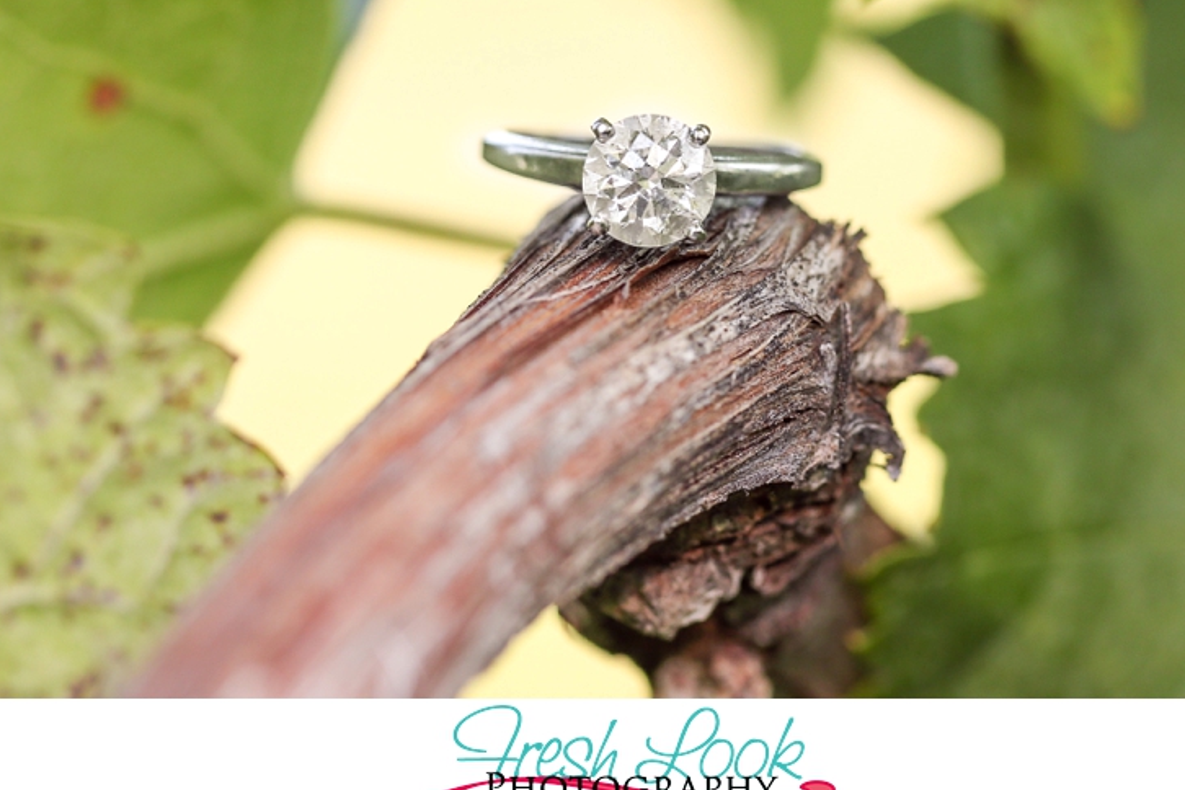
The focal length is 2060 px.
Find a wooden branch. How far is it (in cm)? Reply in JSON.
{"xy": [586, 475], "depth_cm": 9.9}
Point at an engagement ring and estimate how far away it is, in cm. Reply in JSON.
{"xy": [652, 173], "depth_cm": 11.5}
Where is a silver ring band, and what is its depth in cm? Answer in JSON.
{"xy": [725, 155], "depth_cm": 12.4}
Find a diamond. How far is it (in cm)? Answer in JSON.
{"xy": [648, 181], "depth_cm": 11.5}
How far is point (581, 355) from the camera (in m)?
0.103
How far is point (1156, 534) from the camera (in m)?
0.153
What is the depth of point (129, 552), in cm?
12.8
